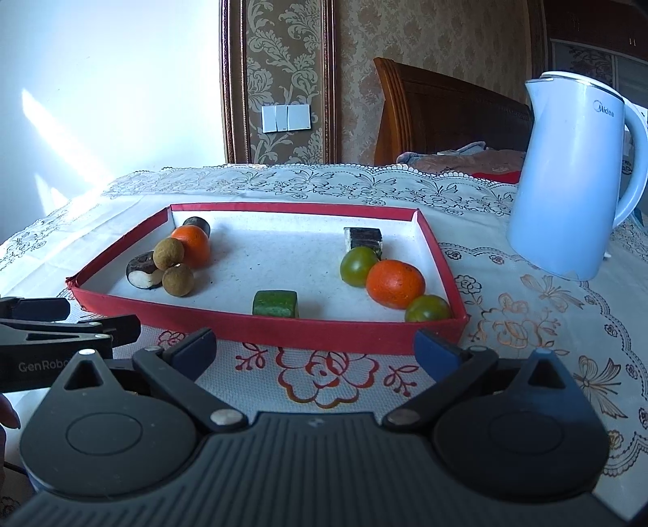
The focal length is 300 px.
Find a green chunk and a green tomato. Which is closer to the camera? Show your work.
Green chunk: pixel (268, 303), depth ≈ 19.3 cm
Green tomato: pixel (356, 264), depth ≈ 24.5 cm
Comparison: 19.3 < 24.5
Closer: green chunk
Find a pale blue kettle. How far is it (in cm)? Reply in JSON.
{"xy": [568, 207], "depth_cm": 24.0}
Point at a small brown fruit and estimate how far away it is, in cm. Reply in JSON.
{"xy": [169, 251], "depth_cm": 24.8}
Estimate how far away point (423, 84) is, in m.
1.130
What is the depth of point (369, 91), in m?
1.101
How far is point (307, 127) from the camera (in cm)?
98.2
